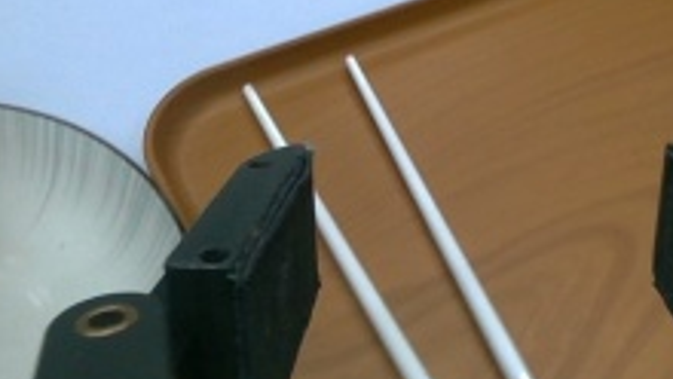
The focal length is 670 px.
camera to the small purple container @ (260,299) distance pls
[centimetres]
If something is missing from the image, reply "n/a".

n/a

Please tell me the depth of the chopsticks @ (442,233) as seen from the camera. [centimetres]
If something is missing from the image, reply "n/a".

20.3 centimeters

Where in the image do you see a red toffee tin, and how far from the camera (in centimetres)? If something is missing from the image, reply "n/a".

n/a

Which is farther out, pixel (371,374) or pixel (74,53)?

Pixel (74,53)

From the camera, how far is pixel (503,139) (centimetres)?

22.9 centimeters

